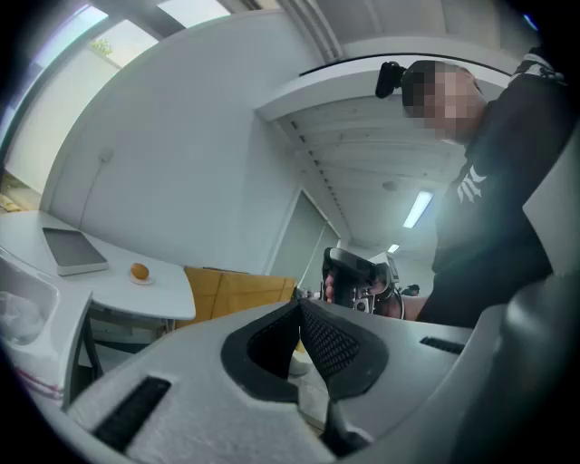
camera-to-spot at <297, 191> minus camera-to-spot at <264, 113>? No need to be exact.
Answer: roughly 0.9 m
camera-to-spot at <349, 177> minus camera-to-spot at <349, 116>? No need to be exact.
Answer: roughly 0.9 m
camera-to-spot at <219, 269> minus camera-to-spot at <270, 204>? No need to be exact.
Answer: roughly -0.4 m
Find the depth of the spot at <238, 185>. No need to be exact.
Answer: roughly 1.3 m
